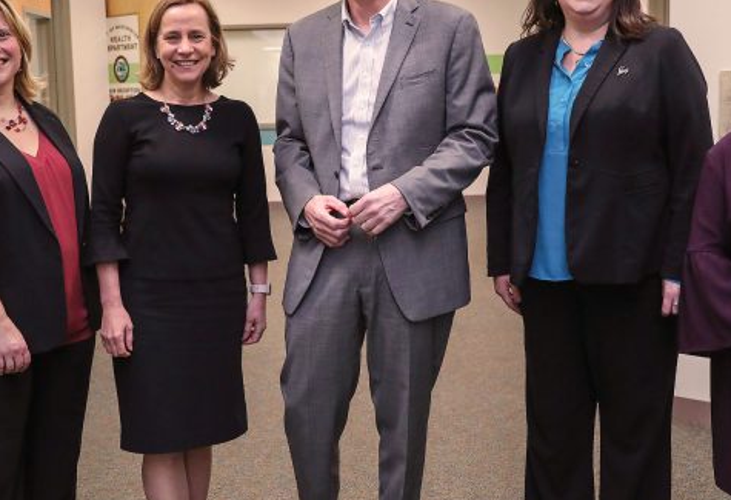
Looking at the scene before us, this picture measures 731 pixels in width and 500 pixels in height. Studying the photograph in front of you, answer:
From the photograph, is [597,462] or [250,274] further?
[597,462]

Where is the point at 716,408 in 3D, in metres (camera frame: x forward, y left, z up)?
(2.40, -0.77, -0.35)

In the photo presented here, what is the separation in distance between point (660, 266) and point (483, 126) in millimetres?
520

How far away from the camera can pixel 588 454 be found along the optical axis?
8.74ft

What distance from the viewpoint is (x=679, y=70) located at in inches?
97.3

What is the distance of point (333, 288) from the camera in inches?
104

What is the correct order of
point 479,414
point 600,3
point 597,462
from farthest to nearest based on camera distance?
point 479,414 → point 597,462 → point 600,3

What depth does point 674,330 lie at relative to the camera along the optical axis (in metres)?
2.56

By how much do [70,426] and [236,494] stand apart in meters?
1.11

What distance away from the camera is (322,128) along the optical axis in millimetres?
2648

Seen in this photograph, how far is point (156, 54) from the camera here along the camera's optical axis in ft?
8.57

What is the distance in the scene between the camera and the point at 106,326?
8.46 feet

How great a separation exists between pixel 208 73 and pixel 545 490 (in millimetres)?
1293

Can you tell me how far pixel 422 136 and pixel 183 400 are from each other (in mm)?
833

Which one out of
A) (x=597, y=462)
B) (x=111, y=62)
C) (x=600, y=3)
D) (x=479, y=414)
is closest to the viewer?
(x=600, y=3)

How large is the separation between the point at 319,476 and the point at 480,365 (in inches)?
116

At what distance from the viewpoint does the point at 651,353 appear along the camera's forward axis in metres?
2.55

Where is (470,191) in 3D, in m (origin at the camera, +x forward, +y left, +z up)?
(13.82, -1.30, 0.72)

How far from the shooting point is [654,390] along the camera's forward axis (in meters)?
2.56

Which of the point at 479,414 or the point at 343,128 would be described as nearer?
the point at 343,128

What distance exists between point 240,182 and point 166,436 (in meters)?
0.63

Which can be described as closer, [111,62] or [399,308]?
[399,308]

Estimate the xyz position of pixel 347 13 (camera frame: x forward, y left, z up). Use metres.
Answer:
(2.70, 0.04, 0.57)
